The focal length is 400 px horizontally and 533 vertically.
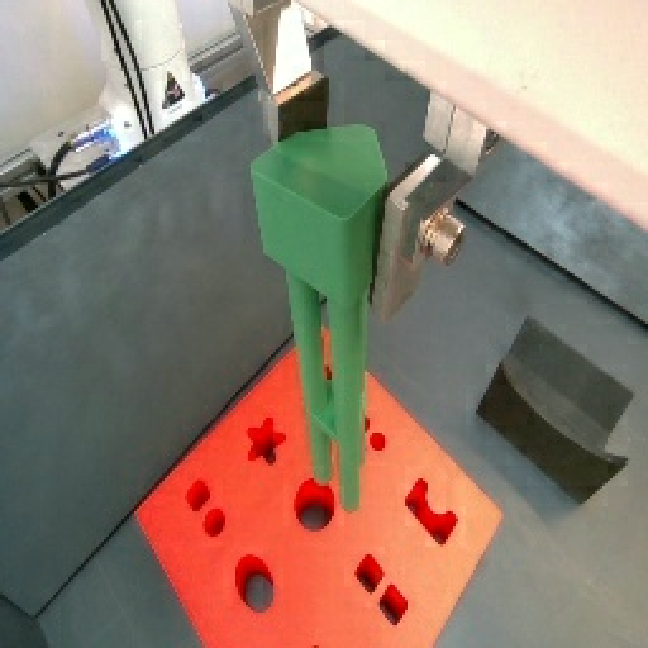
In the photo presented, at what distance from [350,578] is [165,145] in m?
0.363

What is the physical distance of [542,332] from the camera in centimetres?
45.6

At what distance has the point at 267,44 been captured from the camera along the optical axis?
0.413 ft

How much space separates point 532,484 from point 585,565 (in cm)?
6.7

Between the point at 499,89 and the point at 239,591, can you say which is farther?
the point at 239,591

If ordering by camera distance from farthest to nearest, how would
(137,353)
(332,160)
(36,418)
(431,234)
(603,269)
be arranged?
(603,269) > (137,353) > (36,418) > (332,160) > (431,234)

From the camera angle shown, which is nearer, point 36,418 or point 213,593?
point 213,593

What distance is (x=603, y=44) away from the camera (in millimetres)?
61

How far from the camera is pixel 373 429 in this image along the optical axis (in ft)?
1.258

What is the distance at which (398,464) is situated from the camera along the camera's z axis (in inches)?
14.44

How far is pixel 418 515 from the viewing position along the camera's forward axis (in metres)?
0.374

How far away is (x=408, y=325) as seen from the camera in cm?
50.5

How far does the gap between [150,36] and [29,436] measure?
0.380 metres

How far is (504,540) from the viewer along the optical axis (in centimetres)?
38.2

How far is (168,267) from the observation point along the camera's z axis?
1.344ft

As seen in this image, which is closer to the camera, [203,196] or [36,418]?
[36,418]

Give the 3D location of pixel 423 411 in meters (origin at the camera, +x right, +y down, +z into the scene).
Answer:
(0.122, 0.072, 0.448)

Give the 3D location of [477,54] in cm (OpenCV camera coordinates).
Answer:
(2.9, -3.7, 7.1)

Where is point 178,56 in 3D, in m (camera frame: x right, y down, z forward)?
(-0.191, -0.280, 0.544)

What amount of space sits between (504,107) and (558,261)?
559 mm

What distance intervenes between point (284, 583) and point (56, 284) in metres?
0.282

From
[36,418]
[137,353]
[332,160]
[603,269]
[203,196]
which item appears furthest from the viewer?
[603,269]

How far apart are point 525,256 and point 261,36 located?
1.768 feet
